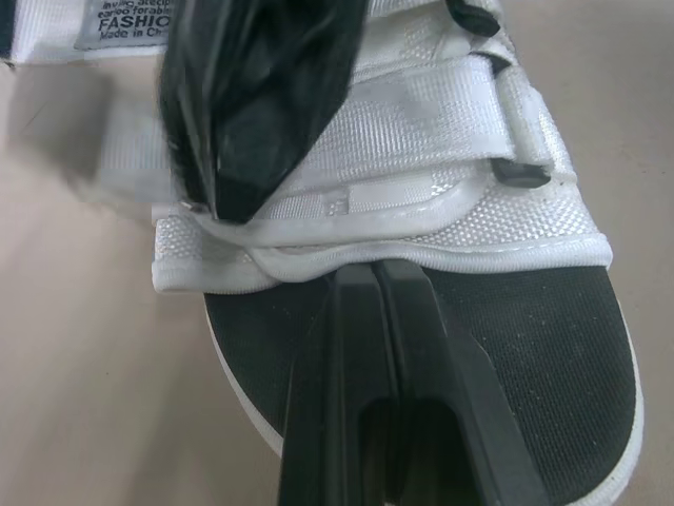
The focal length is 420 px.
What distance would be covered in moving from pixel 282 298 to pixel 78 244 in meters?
0.100

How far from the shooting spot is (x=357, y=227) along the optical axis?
9.4 centimetres

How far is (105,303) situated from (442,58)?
4.90 inches

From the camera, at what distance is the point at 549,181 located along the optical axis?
0.327 feet

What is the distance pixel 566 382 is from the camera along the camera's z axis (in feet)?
0.282

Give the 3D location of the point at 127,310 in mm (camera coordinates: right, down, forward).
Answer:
(-66, 18, 130)

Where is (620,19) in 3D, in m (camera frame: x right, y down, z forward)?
(0.113, -0.093, 0.163)

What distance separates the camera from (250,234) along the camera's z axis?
9.9cm

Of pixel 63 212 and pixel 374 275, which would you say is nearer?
pixel 374 275

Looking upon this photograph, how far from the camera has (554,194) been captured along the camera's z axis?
10.0cm

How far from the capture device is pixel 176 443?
0.102 meters

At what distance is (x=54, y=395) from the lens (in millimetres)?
118

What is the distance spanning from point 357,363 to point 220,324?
0.054 metres

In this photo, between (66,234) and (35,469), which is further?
(66,234)

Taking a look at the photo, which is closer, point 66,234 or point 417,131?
point 417,131

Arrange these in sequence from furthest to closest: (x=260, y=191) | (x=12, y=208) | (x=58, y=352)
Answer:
1. (x=12, y=208)
2. (x=58, y=352)
3. (x=260, y=191)

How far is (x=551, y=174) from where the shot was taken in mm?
98

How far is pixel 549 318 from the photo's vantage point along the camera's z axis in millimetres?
93

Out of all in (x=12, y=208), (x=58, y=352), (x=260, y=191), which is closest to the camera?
(x=260, y=191)

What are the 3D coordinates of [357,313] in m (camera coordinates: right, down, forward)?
(0.003, 0.010, 0.068)

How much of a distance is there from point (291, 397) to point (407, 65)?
0.275 ft

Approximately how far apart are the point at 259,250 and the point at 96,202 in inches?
3.97
